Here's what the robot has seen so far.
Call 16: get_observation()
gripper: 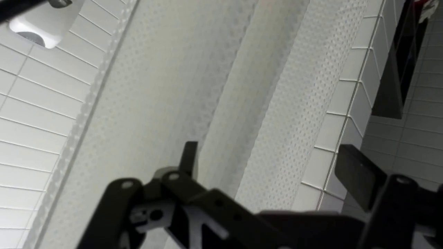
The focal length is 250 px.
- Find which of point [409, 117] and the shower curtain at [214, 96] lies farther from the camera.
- Point [409, 117]
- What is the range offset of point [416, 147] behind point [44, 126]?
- 0.323m
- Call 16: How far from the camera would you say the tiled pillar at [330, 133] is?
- 0.508m
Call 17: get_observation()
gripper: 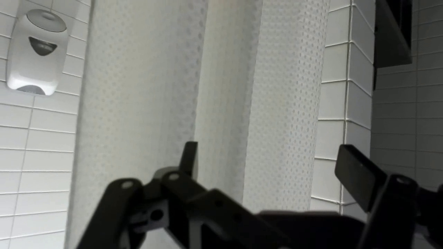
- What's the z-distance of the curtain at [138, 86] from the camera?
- 0.174m
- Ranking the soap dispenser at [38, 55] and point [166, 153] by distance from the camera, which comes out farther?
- The soap dispenser at [38, 55]
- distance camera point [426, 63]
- 1.191m
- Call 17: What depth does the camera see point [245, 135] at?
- 0.220m
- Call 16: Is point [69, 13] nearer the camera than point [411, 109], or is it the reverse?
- Point [69, 13]
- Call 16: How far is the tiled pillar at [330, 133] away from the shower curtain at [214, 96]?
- 0.402m
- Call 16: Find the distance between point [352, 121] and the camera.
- 0.516m
